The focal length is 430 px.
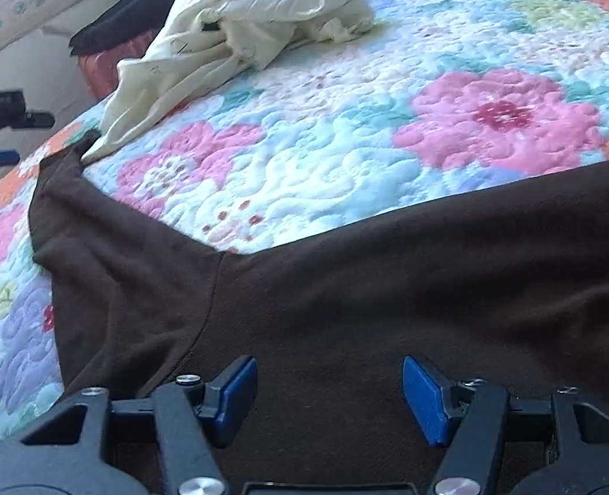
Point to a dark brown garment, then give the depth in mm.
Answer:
(449,282), 177 mm

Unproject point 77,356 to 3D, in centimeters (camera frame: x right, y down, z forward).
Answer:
(-14.5, 6.7, 24.2)

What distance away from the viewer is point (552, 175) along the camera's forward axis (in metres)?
0.184

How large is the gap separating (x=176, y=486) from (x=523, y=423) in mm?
75

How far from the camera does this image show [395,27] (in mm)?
479

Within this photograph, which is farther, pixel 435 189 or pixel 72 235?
pixel 72 235

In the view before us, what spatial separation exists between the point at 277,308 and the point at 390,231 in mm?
67

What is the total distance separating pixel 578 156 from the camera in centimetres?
23.6

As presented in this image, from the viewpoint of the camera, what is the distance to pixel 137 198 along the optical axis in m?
0.360

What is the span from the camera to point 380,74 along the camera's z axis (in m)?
0.385

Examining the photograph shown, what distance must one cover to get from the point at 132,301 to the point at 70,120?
0.850 m

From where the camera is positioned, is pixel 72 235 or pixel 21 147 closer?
pixel 72 235

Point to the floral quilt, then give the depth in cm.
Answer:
[449,55], 38.1 cm

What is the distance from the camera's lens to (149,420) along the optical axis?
0.294ft

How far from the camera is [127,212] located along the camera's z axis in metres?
0.331

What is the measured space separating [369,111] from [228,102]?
16.3cm

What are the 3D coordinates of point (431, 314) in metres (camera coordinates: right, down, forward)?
(0.054, 0.029, 0.179)

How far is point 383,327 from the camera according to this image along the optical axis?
0.184m

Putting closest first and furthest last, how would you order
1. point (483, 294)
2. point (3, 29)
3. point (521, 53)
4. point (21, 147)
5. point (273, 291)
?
point (483, 294), point (273, 291), point (521, 53), point (3, 29), point (21, 147)
